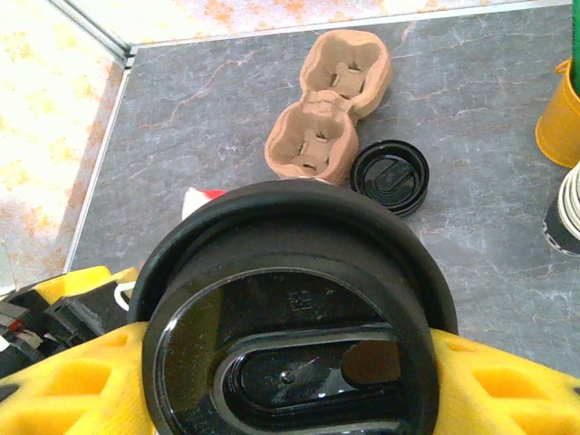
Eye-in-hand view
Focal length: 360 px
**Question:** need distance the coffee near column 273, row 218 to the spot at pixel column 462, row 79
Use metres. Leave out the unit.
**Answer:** 0.491

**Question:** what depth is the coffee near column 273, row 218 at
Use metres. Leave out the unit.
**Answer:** 0.084

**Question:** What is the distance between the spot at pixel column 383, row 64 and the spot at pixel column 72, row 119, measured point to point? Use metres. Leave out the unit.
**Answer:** 0.627

